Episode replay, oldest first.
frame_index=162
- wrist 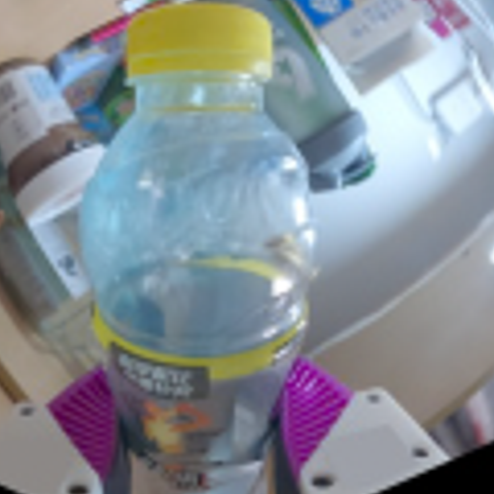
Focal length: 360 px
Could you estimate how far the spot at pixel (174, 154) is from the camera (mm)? 70 mm
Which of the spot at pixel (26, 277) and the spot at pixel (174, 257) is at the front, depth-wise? The spot at pixel (174, 257)
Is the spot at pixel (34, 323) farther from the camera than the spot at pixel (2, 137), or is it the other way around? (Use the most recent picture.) The spot at pixel (34, 323)
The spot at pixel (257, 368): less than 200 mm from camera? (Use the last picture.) Yes
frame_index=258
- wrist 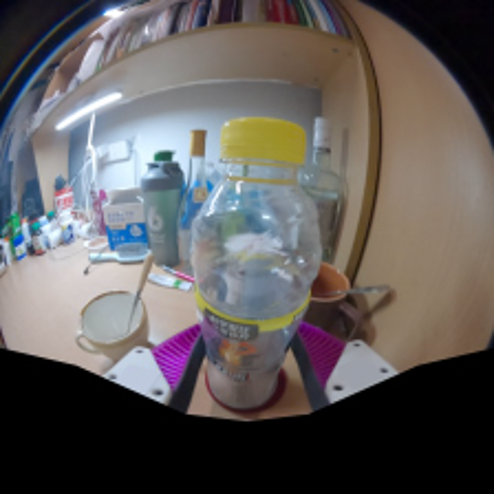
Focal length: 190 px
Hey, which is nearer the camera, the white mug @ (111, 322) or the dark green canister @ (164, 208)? The white mug
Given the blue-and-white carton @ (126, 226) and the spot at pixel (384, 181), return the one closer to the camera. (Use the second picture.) The spot at pixel (384, 181)
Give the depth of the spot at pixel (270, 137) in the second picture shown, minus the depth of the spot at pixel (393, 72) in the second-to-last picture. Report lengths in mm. -291 mm
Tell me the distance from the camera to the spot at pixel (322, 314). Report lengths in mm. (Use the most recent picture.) 203 mm
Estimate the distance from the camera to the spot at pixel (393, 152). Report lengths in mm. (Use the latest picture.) 162 mm
